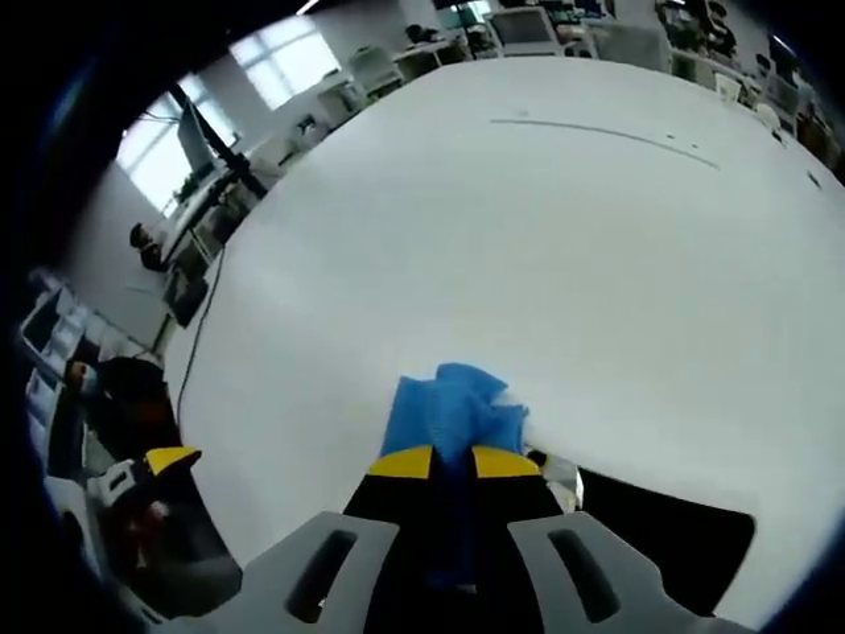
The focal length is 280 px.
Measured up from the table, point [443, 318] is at 0.000 metres.
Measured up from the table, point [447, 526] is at 0.041 metres.
